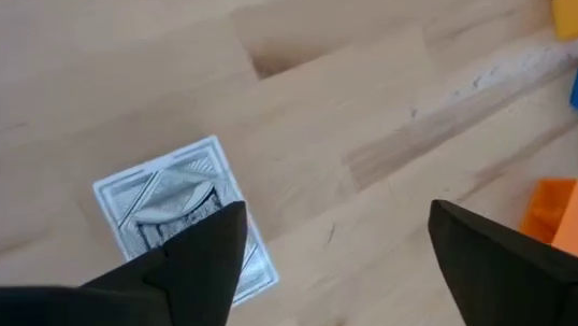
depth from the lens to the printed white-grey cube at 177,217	18.7 cm
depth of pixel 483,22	27.7 cm
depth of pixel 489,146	27.2 cm
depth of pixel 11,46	18.2 cm
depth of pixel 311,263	22.4 cm
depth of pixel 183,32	20.8 cm
